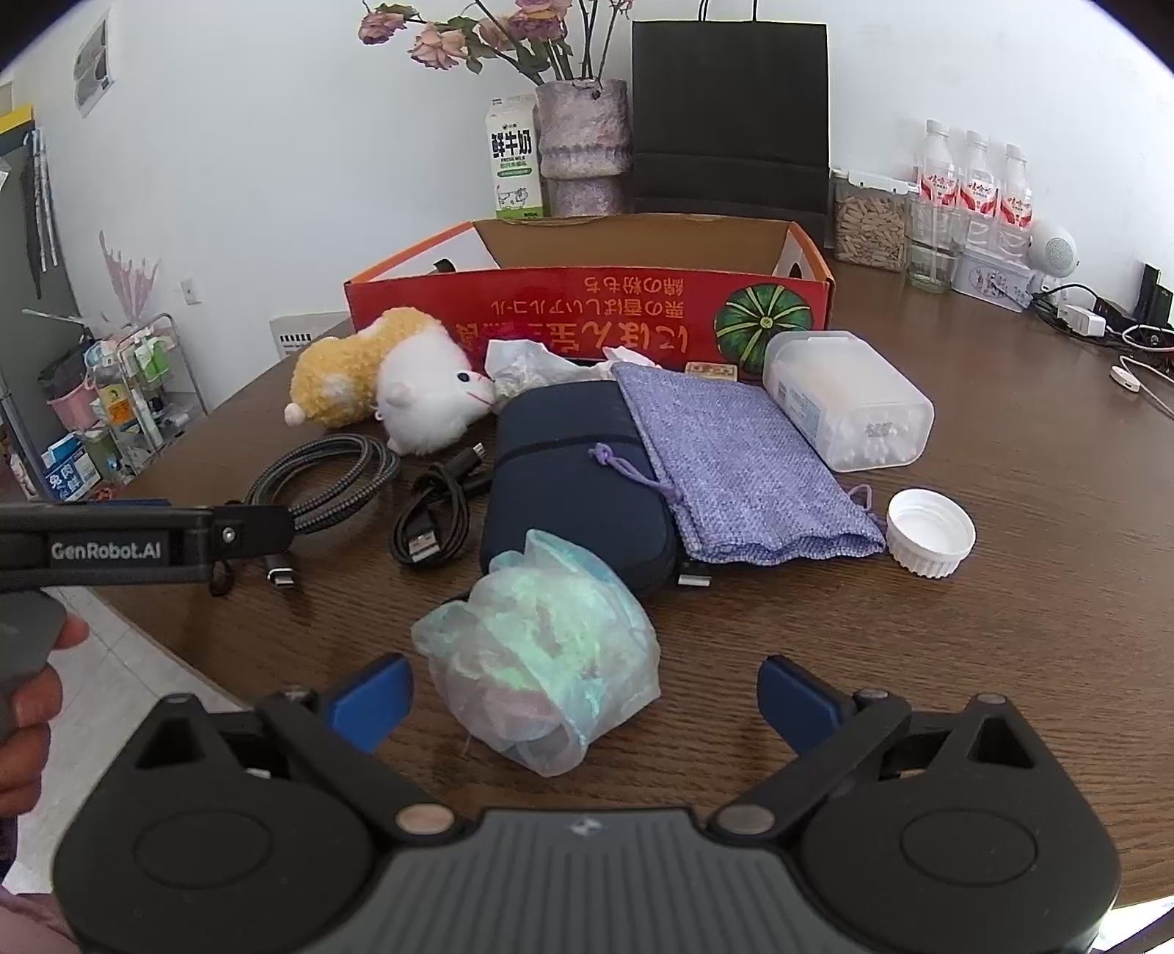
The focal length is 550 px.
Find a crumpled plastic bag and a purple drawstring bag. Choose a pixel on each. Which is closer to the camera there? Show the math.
Crumpled plastic bag: pixel (544, 654), depth ~ 12.1 cm
Purple drawstring bag: pixel (734, 463), depth ~ 23.0 cm
Comparison: 12.1 < 23.0
Closer to the camera: crumpled plastic bag
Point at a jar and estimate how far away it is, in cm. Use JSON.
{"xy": [870, 221], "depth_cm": 53.7}
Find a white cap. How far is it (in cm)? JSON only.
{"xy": [930, 533], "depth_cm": 19.6}
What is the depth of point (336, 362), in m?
0.288
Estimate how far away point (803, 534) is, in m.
0.191
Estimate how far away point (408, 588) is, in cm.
21.2
